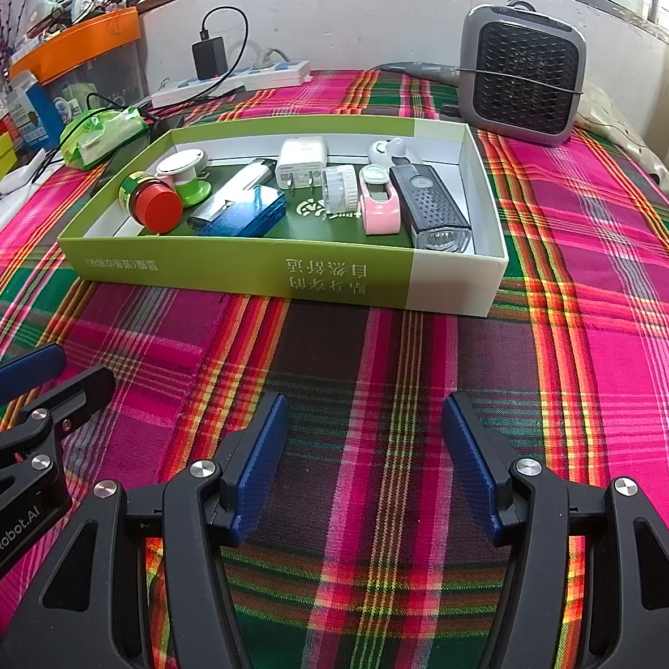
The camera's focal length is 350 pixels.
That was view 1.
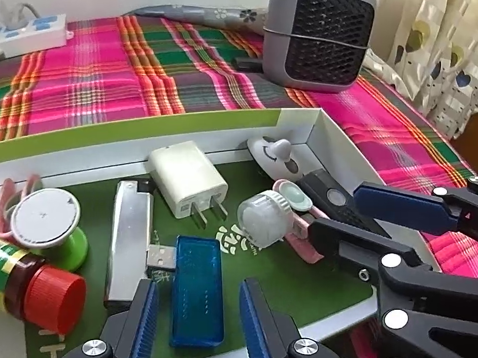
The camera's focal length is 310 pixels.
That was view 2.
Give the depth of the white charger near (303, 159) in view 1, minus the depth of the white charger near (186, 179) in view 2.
34 millimetres.
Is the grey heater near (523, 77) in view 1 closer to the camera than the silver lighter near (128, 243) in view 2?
No.
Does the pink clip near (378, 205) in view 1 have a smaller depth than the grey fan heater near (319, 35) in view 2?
Yes.
